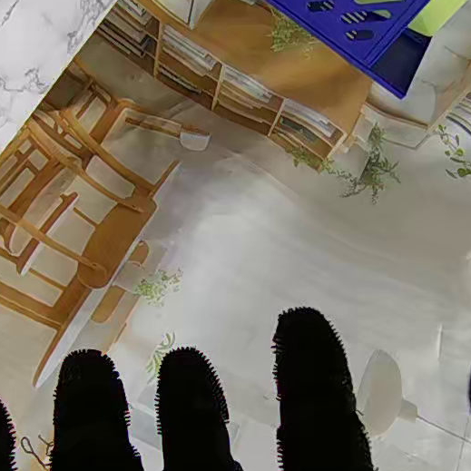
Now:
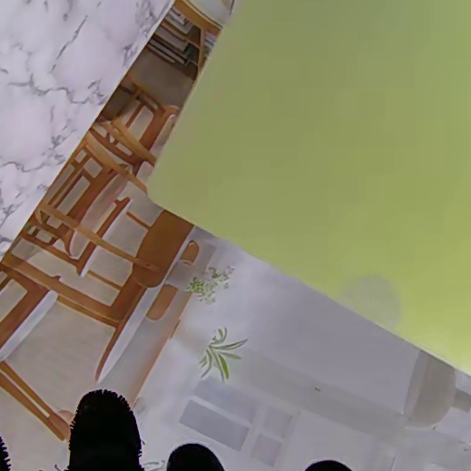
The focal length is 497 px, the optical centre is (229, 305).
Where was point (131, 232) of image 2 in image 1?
[77, 230]
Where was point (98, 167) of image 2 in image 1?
[44, 159]
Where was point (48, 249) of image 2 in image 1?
out of view
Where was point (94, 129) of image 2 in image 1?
[41, 118]
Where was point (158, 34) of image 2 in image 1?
[111, 22]
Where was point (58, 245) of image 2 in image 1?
out of view
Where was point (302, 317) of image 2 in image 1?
[253, 323]
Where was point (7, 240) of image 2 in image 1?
out of view
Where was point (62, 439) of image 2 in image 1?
out of view
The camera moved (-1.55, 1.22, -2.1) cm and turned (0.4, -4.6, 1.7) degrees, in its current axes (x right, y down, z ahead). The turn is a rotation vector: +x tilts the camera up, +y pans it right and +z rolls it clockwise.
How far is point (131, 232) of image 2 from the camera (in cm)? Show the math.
Match in image 1: (77, 230)
Lens distortion: small
Without the rotation = (77, 230) rotated by (-0.4, 4.6, -1.7) degrees = (118, 239)
Disparity in x = 118 − 131 = -13 px
Pixels from centre = 118 − 229 = -111 px
Depth = (focal length × move right − pixels from centre × move ahead) ÷ disparity = (497 × (-1.55) − (-111) × (-2.1)) ÷ (-13) = (-770.35 − 233.1) ÷ (-13) = -1003.45 ÷ (-13) = 77.2 cm
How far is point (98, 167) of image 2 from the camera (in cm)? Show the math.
Match in image 1: (44, 159)
Lens distortion: small
Without the rotation = (44, 159) rotated by (-0.4, 4.6, -1.7) degrees = (84, 171)
Disparity in x = 84 − 98 = -14 px
Pixels from centre = 84 − 229 = -145 px
Depth = (focal length × move right − pixels from centre × move ahead) ÷ disparity = (497 × (-1.55) − (-145) × (-2.1)) ÷ (-14) = (-770.35 − 304.5) ÷ (-14) = -1074.85 ÷ (-14) = 76.8 cm
